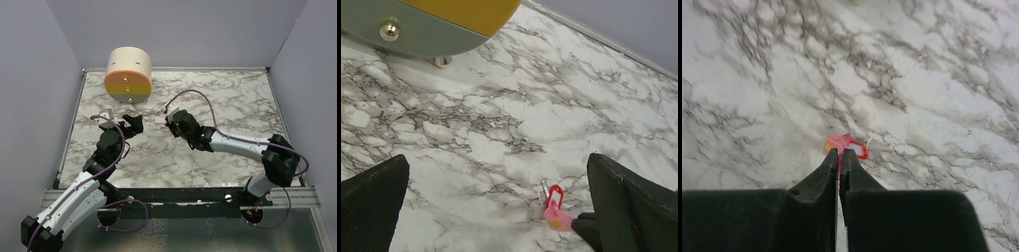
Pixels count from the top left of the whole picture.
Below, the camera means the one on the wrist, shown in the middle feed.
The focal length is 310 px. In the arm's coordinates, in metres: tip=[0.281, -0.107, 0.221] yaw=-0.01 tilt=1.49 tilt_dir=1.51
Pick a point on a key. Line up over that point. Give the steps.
Key: pixel (555, 195)
Going straight down, the gripper lands at: (394, 248)
Offset right in the image ~ 0.203 m
Offset up in the image ~ 0.092 m
Image right, in the arm's axes = (cos(yaw), sin(yaw)) = (cos(-0.01), sin(-0.01)) = (1.000, -0.010)
Image up, in the arm's axes = (-sin(yaw), cos(yaw)) = (0.010, 1.000)
Move = offset right * image right + offset up * image up = 0.203 * (1.000, -0.010) + 0.092 * (0.010, 1.000) = (0.204, 0.090) m
New position = tip + move = (0.281, -0.107) + (0.204, 0.090) = (0.485, -0.017) m
Length of the move = sqrt(0.204**2 + 0.090**2) = 0.223 m
Lined up already (within 0.02 m)? 0.223 >= 0.02, so no
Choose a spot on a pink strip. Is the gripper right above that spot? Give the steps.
Pink strip: pixel (557, 219)
Going straight down, the gripper lands at: (394, 248)
Offset right in the image ~ 0.190 m
Offset up in the image ~ 0.053 m
Image right, in the arm's axes = (cos(yaw), sin(yaw)) = (cos(-0.01), sin(-0.01)) = (1.000, -0.010)
Image up, in the arm's axes = (-sin(yaw), cos(yaw)) = (0.010, 1.000)
Move = offset right * image right + offset up * image up = 0.190 * (1.000, -0.010) + 0.053 * (0.010, 1.000) = (0.191, 0.051) m
New position = tip + move = (0.281, -0.107) + (0.191, 0.051) = (0.472, -0.056) m
Length of the move = sqrt(0.191**2 + 0.051**2) = 0.198 m
Lined up (within 0.02 m)? 0.198 >= 0.02, so no
